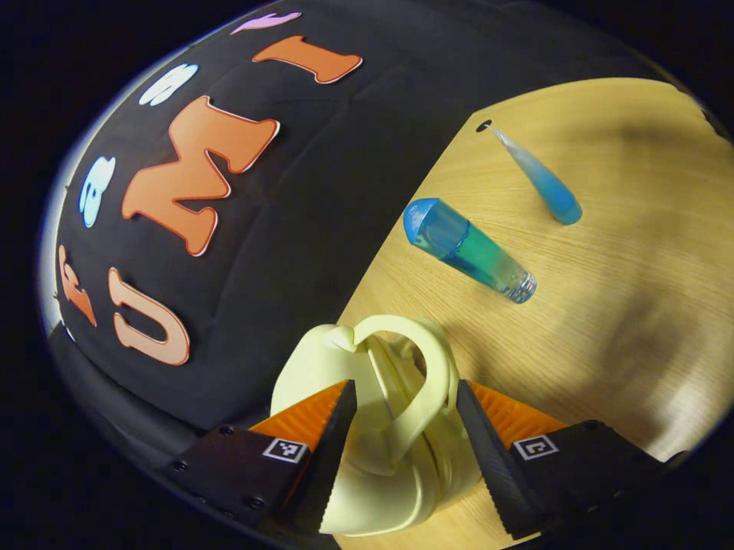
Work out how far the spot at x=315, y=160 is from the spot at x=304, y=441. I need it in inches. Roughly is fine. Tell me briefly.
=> It comes to 25 in.
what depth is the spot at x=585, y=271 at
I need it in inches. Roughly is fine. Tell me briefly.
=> Close to 6 in.
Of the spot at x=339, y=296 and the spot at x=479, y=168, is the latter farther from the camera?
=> no
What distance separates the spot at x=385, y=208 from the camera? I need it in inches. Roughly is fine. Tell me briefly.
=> Roughly 25 in from the viewpoint.
